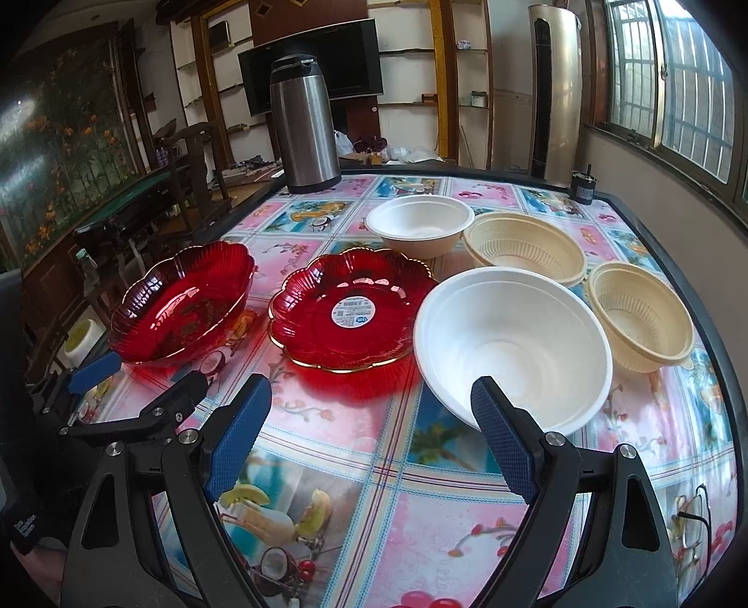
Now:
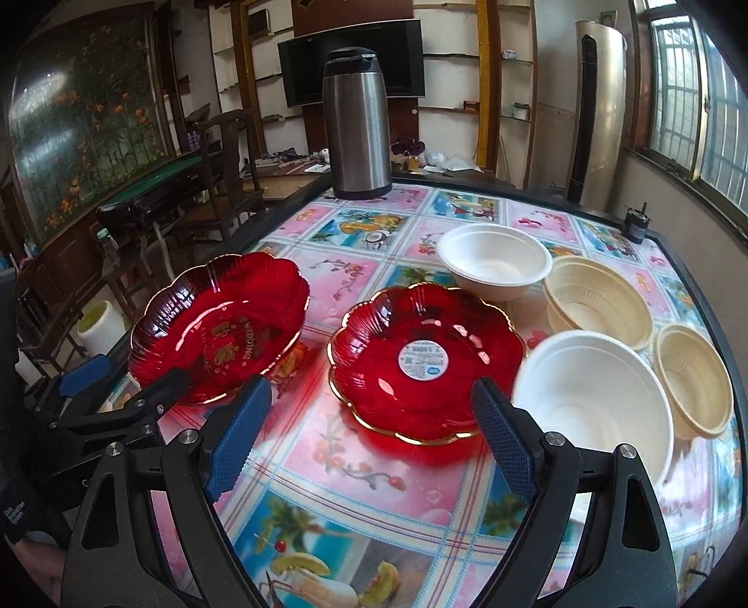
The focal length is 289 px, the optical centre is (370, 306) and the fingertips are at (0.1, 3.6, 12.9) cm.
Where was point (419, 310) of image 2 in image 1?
[350, 271]
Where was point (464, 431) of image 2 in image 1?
[382, 360]
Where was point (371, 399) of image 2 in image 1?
[306, 345]
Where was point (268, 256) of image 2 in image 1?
[224, 243]
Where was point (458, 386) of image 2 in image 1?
[383, 330]
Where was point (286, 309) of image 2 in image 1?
[240, 285]
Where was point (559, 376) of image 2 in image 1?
[477, 312]
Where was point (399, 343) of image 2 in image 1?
[333, 301]
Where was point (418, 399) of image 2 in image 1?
[347, 343]
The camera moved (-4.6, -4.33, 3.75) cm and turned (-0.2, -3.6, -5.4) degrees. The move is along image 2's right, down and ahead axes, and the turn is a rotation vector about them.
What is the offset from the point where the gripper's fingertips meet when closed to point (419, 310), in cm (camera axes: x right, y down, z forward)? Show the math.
Match in image 1: (350, 271)
Lens distortion: small
Corrected for the turn = (350, 271) rotated by (0.2, 3.6, 5.4) degrees = (372, 269)
Disparity in x = 372 − 419 = -47 px
Pixels from centre = 372 − 370 = 2 px
Depth = (focal length × move right − pixels from centre × move ahead) / disparity = (289 × (-4.6) − 2 × 3.75) / (-47) = (-1329.4 − 7.5) / (-47) = -1336.9 / (-47) = 28.4 cm
Right of the camera = (x − centre x) × depth / focal length = (419 − 370) × 28.4 / 289 = 4.8 cm
Down from the camera = (y − centre y) × depth / focal length = (310 − 306) × 28.4 / 289 = 0.4 cm
From the fingertips = (right, down, depth) − fingertips = (4.8, 0.4, 28.4) − (0.1, 3.6, 12.9) = (4.7, -3.2, 15.5) cm
Would closing now pinch that exact spot? no
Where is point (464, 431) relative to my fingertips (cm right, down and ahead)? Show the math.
Match in image 1: (382, 360)
Lens distortion: too large to triangulate
Depth ≈ 17.4 cm
Right of the camera ≈ 6.3 cm
Down from the camera ≈ 8.4 cm
From the fingertips = (right, down, depth) − fingertips = (6.3, 8.4, 17.4) − (0.1, 3.6, 12.9) = (6.2, 4.8, 4.5) cm
Would closing now pinch that exact spot? no
